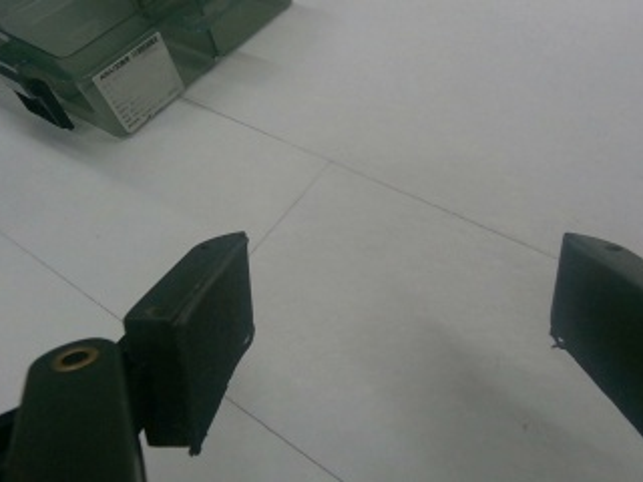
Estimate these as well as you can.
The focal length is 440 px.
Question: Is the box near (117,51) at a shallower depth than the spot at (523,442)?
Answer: No.

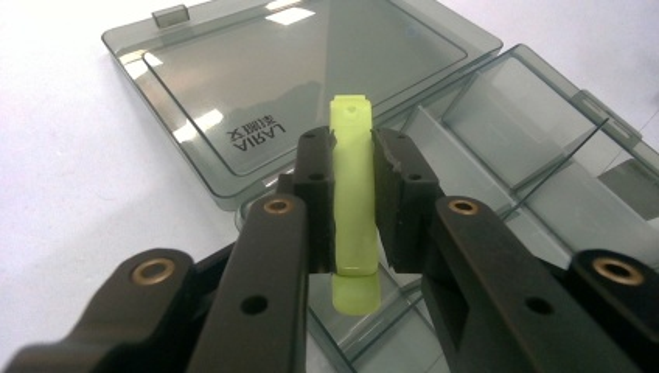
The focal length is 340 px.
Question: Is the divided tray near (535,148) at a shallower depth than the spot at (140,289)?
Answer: No.

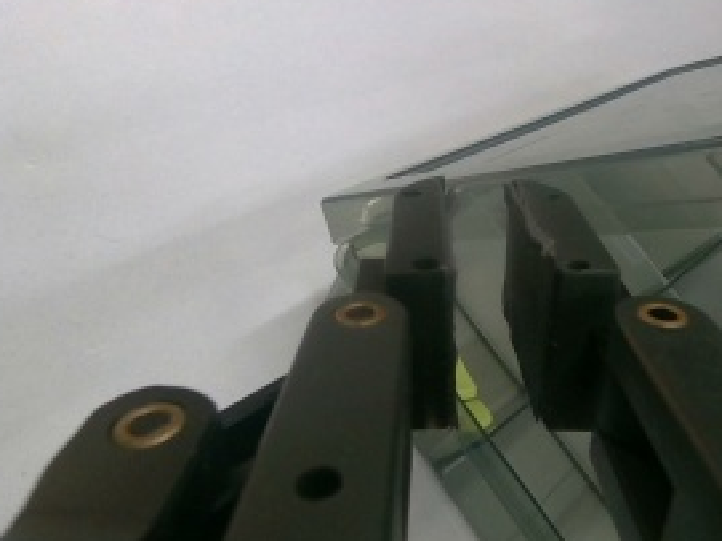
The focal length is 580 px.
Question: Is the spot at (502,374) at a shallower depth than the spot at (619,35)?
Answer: Yes.

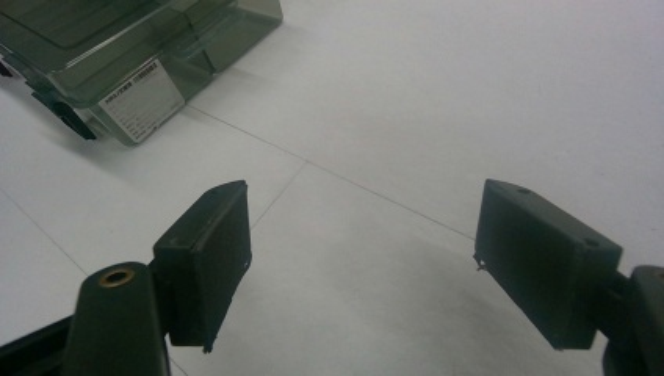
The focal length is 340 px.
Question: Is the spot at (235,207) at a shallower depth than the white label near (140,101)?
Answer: Yes.

